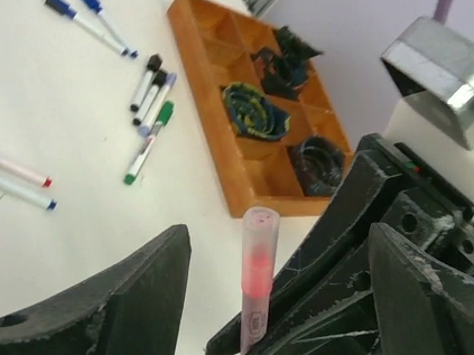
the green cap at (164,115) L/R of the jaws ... left
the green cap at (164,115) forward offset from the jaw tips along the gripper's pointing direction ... 321 millimeters
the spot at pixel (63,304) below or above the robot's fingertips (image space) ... below
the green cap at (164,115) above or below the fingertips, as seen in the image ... above
